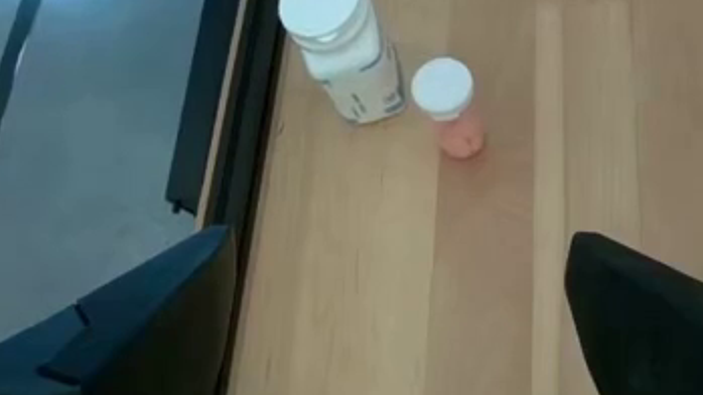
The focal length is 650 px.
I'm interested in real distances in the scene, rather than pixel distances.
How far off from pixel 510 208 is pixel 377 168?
0.236 ft

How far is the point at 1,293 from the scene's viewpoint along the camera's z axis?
59.10 inches

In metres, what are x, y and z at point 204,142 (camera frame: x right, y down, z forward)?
(-0.191, -0.073, 0.841)

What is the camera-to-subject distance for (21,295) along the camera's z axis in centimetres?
147.9

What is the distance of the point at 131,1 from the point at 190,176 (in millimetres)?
1055

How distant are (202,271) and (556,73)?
0.281 metres

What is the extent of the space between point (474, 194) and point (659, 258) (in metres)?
0.087

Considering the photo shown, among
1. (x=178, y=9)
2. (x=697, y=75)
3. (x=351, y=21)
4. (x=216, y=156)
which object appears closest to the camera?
(x=351, y=21)

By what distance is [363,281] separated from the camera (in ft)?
1.074

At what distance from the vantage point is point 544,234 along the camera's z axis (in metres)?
0.307

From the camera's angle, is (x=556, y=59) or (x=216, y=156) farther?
(x=216, y=156)

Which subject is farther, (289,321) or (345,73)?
(289,321)

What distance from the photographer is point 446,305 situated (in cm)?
31.1

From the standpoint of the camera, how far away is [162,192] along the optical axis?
1.443 m

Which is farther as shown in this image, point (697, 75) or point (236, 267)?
point (236, 267)

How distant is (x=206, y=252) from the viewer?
0.093 meters

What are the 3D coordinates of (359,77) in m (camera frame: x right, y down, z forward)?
(0.004, -0.057, 0.307)

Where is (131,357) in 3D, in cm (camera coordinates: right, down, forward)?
(-2.3, 1.7, 6.9)

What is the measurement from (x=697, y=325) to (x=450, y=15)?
310mm

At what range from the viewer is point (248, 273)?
13.73 inches

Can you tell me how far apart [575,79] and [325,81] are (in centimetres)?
12.6

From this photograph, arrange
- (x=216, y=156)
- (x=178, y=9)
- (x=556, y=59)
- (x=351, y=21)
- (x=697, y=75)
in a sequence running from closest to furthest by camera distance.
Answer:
(x=351, y=21) < (x=697, y=75) < (x=556, y=59) < (x=216, y=156) < (x=178, y=9)

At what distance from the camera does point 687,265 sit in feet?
0.932
